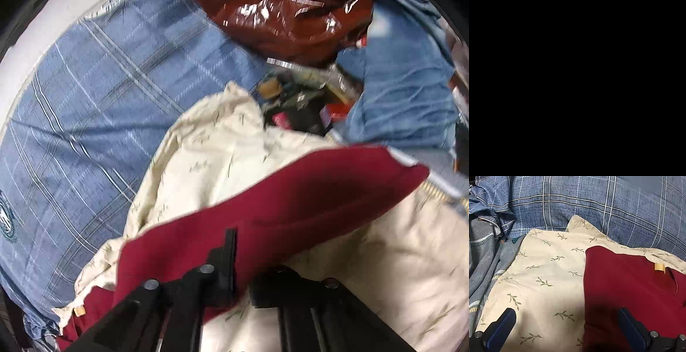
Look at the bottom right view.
closest to cam between the cream pillow near column 541, row 283 and the spot at column 655, row 251?
The cream pillow near column 541, row 283.

From the camera, how far is the blue plaid quilt near column 611, row 205? Roughly is fine. Don't use digits.
Twenty-six centimetres.

Checking: how far is the red shirt near column 640, row 302 from my camera right now? Roughly is fine. Don't use digits.
Fourteen centimetres.

distance camera the spot at column 503, row 311
Roughly is fine. Don't use digits.
Twelve centimetres.

Which of these two is further from the camera: the spot at column 566, row 345, the spot at column 655, row 270?
The spot at column 655, row 270.

How far away from the viewer does the spot at column 524, row 292 sit? Roughly is fine. Don't use digits.
Fourteen centimetres.

Tell me if the spot at column 524, row 264 is nearer to the camera than 10 centimetres.
No.

Camera distance of the spot at column 478, row 208? Roughly is fine. Don't use digits.
Twenty centimetres.

